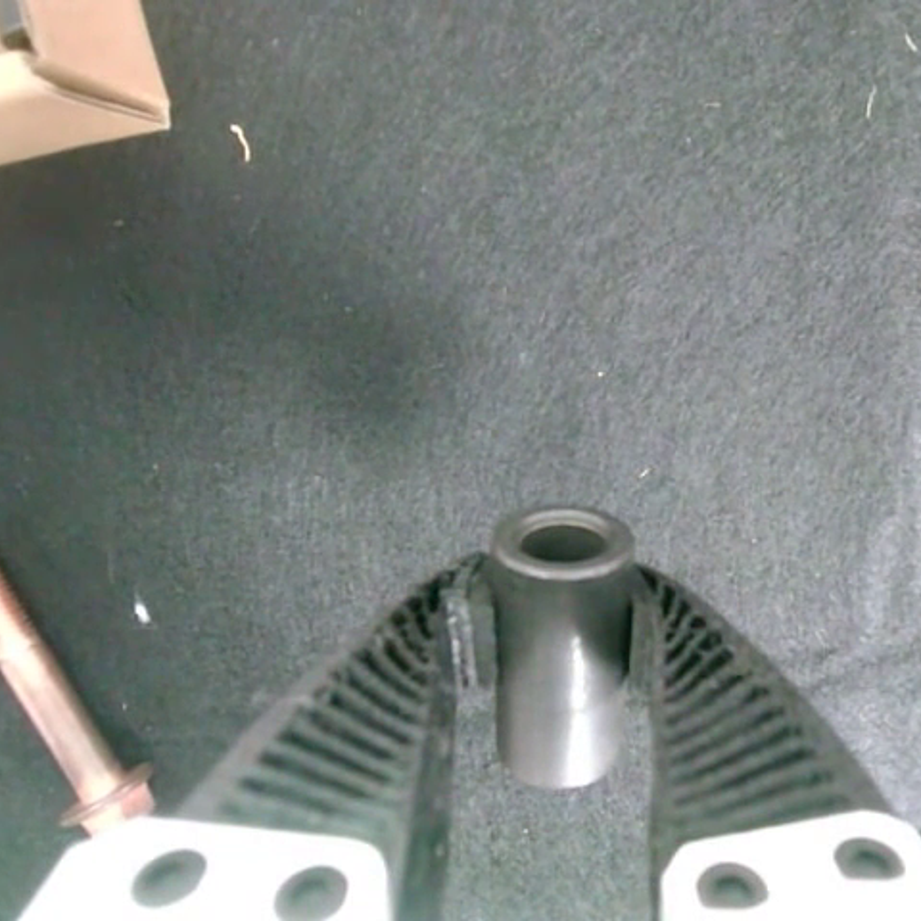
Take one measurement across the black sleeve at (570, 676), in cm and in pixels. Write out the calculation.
True size ≈ 4.1 cm
Opposite edges: (558, 508), (579, 786)
Apparent size = sqrt((579 - 558)^2 + (786 - 508)^2) = 279 px
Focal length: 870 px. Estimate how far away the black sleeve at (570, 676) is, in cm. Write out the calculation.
Depth = focal length * true size / apparent size = 870 * 4.1 / 279 = 12.8 cm
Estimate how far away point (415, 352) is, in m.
0.191
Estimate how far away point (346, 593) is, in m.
0.202
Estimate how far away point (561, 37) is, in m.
0.177
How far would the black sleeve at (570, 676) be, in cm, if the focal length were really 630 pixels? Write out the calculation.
Depth = focal length * true size / apparent size = 630 * 4.1 / 279 = 9.3 cm
